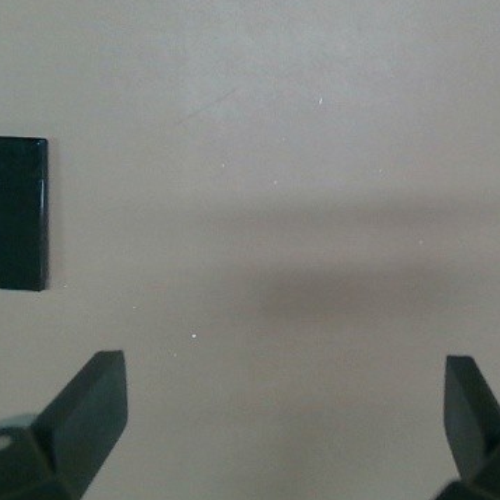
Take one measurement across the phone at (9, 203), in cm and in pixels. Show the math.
Actual size ≈ 15.4 cm
Edges: (9, 137), (9, 289)
Apparent size = 289 - 137 = 152 px
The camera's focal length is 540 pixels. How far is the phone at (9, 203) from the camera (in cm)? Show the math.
Distance = focal length × actual size / apparent size = 540 × 15.4 / 152 = 54.7 cm
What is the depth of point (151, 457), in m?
0.581
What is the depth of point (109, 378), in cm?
13.8
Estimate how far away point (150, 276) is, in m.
0.560
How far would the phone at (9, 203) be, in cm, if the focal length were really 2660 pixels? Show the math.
Distance = focal length × actual size / apparent size = 2660 × 15.4 / 152 = 269.5 cm
